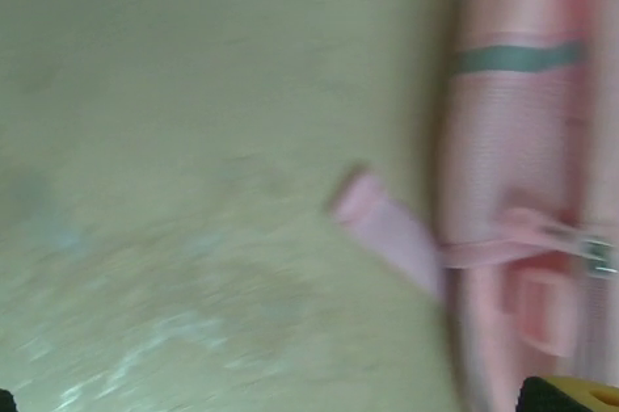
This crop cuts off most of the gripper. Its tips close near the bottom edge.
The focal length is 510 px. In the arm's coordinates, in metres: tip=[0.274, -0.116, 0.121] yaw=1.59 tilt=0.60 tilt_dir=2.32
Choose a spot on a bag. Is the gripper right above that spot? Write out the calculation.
Bag: pixel (560, 184)
Spot straight below the gripper: (129, 292)
Offset right in the picture ~ 0.161 m
Offset up in the picture ~ 0.040 m
Picture right, in the arm's axes = (cos(yaw), sin(yaw)) = (cos(1.59), sin(1.59)) = (-0.019, 1.000)
Picture up, in the arm's axes = (-sin(yaw), cos(yaw)) = (-1.000, -0.019)
Move = offset right * picture right + offset up * picture up = 0.161 * (-0.019, 1.000) + 0.040 * (-1.000, -0.019) = (-0.043, 0.160) m
Goal = tip + move = (0.274, -0.116) + (-0.043, 0.160) = (0.231, 0.044) m
Length of the move = sqrt((-0.043)**2 + 0.160**2) = 0.166 m
Lined up (within 0.02 m)? 0.166 >= 0.02, so no
